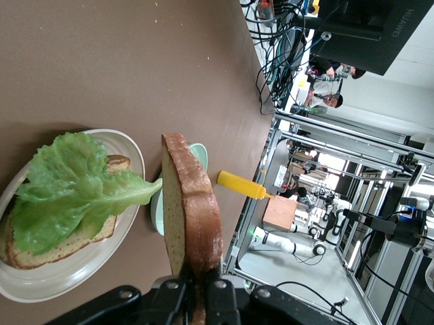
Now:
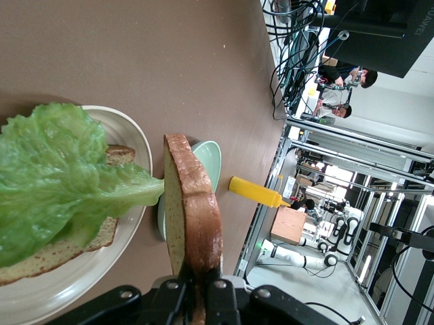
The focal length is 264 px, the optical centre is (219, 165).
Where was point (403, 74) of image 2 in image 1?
[383, 72]
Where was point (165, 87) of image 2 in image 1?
[155, 102]
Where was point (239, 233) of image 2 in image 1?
[229, 222]
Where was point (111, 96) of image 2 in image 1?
[109, 116]
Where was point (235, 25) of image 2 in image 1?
[218, 38]
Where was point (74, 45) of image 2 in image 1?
[80, 82]
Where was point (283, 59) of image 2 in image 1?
[269, 60]
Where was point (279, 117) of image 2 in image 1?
[266, 112]
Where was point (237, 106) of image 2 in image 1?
[222, 108]
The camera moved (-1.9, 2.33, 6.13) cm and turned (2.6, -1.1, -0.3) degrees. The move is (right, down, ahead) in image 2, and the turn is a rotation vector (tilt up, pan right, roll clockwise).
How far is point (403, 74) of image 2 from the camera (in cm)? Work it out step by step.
Same point in image 1: (383, 72)
Lens distortion: small
Corrected for the turn = (383, 72) rotated by (-2.6, 1.1, 0.3) degrees = (388, 85)
Shift in x = 388 − 403 = -15 px
Pixels from centre = 388 − 219 = 169 px
Depth = (focal length × move right − pixels from centre × move ahead) ÷ shift = (264 × (-1.9) − 169 × 6.13) ÷ (-15) = (-501.6 − 1035.97) ÷ (-15) = -1537.57 ÷ (-15) = 102.5 cm
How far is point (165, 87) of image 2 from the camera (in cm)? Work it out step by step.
Same point in image 1: (155, 102)
Lens distortion: small
Corrected for the turn = (155, 102) rotated by (-2.6, 1.1, 0.3) degrees = (161, 114)
Shift in y = 114 − 87 = 27 px
Pixels from centre = 114 − 165 = -51 px
Depth = (focal length × move down − pixels from centre × move ahead) ÷ shift = (264 × 2.33 − (-51) × 6.13) ÷ 27 = (615.12 − (-312.63)) ÷ 27 = 927.75 ÷ 27 = 34.4 cm
